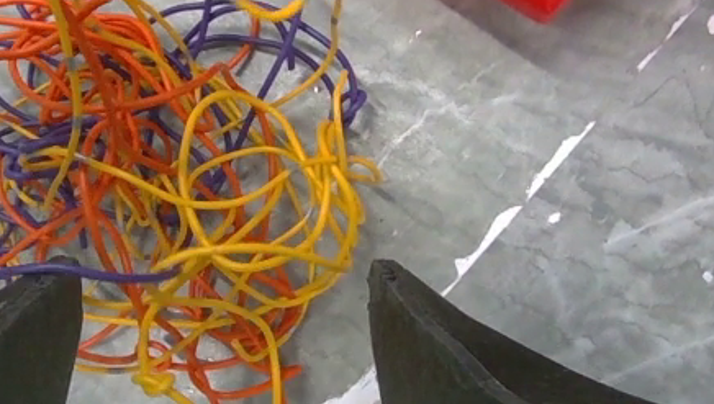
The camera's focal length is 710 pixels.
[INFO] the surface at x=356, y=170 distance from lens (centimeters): 19
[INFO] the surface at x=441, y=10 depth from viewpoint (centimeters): 19
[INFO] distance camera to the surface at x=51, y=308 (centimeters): 12
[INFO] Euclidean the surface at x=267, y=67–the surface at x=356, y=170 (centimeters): 4
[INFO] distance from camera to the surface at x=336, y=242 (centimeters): 19
